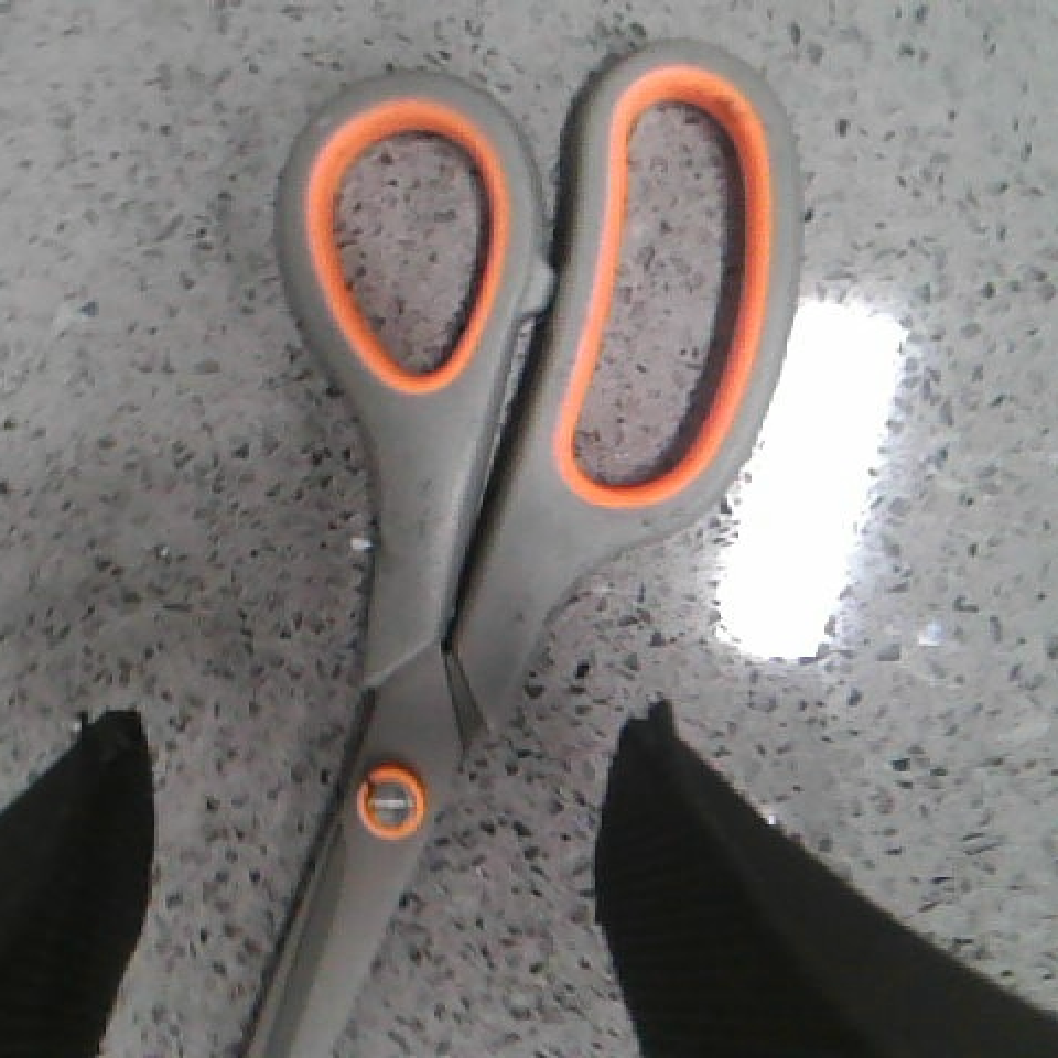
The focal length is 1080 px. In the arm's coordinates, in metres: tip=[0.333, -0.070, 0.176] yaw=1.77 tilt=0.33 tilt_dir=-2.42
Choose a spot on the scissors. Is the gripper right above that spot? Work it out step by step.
Scissors: at (492, 523)
Going straight down, the gripper lands at: (429, 676)
Error right in the picture: about 0.008 m
Error up in the picture: about 0.024 m
Picture right, in the arm's axes = (cos(yaw), sin(yaw)) = (cos(1.77), sin(1.77)) = (-0.198, 0.980)
Picture up, in the arm's axes = (-sin(yaw), cos(yaw)) = (-0.980, -0.198)
Move = error right * picture right + error up * picture up = 0.008 * (-0.198, 0.980) + 0.024 * (-0.980, -0.198) = (-0.025, 0.003) m
Target = tip + move = (0.333, -0.070) + (-0.025, 0.003) = (0.308, -0.067) m
Length of the move = sqrt((-0.025)^2 + 0.003^2) = 0.025 m
Lined up (within 0.02 m)? 0.025 >= 0.02, so no
